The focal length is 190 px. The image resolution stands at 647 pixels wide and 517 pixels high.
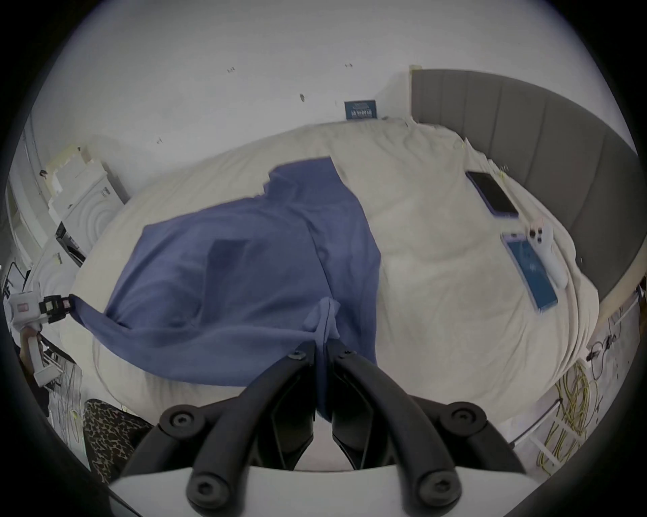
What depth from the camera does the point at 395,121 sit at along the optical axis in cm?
72.4

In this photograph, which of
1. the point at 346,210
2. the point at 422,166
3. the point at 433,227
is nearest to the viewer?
the point at 433,227

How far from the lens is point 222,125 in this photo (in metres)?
0.839

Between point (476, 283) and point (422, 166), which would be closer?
point (476, 283)

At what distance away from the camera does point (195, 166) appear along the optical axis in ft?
2.767

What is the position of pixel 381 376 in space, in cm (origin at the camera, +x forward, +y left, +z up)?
(6.5, -2.3, -4.7)

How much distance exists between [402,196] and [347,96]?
89.3 centimetres

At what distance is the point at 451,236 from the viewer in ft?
0.872

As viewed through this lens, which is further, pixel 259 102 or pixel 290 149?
pixel 259 102

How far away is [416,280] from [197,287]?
1.082 feet

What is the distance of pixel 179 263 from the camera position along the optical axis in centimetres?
30.8

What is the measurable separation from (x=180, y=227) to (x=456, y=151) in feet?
2.655

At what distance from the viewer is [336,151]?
0.517 meters

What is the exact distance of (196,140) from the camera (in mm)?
867

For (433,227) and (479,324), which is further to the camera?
(433,227)

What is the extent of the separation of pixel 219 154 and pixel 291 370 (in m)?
1.253

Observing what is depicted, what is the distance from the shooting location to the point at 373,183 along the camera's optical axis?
0.377 m

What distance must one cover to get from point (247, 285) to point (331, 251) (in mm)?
131

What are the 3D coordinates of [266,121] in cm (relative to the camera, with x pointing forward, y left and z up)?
(86.5, 32.3, 77.8)

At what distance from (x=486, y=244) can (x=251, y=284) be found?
14.87 inches

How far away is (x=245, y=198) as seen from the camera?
0.408 metres

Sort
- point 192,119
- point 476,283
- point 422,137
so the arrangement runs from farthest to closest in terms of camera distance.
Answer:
point 192,119 > point 422,137 > point 476,283

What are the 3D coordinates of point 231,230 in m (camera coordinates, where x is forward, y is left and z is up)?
(0.347, 0.182, 0.057)
